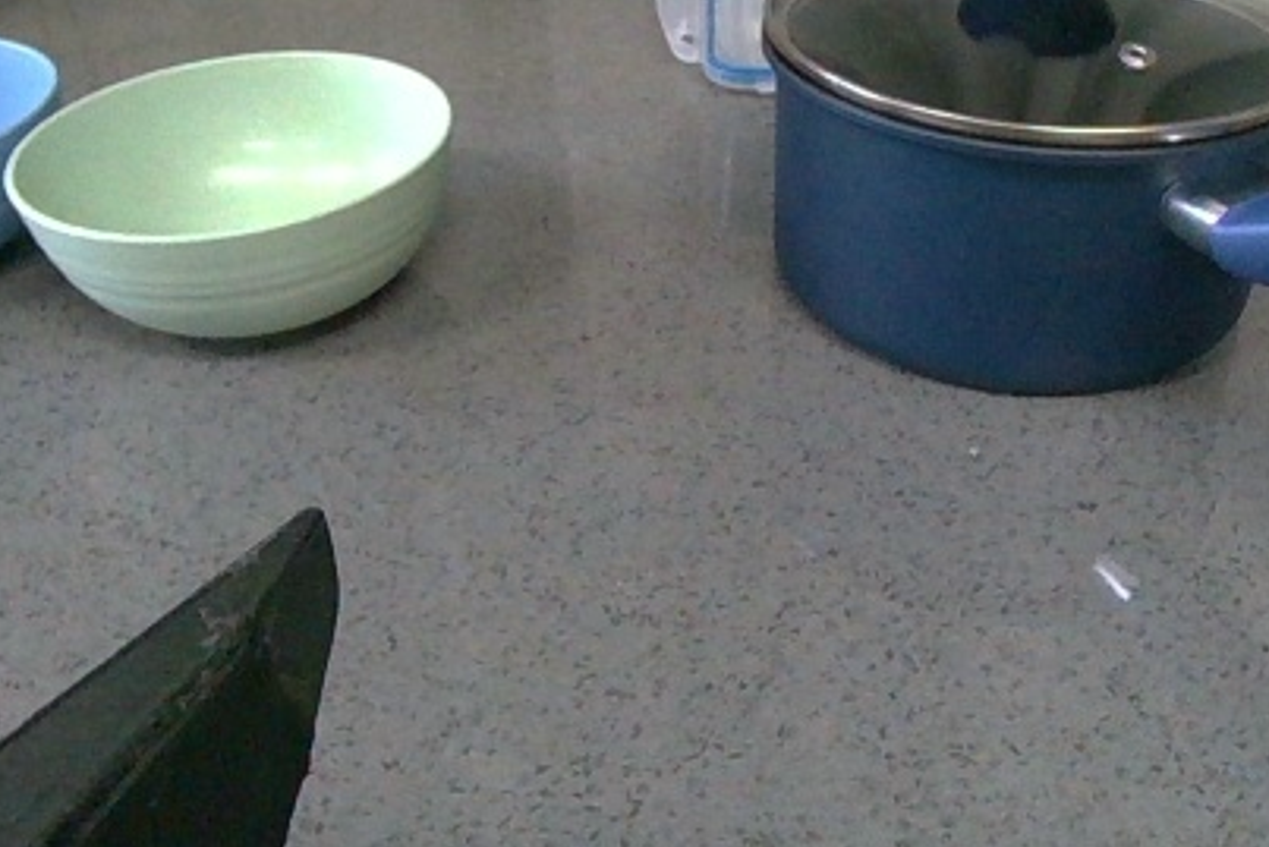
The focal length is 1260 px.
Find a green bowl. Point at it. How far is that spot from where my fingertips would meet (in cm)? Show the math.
Where the fingertips would meet: at (824, 545), depth ~ 10.0 cm
Green bowl: at (237, 193), depth ~ 45.4 cm
Ahead = object depth - fingertip depth = 45.4 - 10.0 = 35.4 cm
Right of the fingertips ~ -18.5 cm
Down from the fingertips ~ -4.8 cm
Straight-line distance = sqrt(ahead**2 + right**2 + down**2) = sqrt(35.4**2 + (-18.5)**2 + (-4.8)**2) = 40.2 cm
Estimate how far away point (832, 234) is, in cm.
38.0
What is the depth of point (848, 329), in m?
0.392
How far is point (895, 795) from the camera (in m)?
0.258
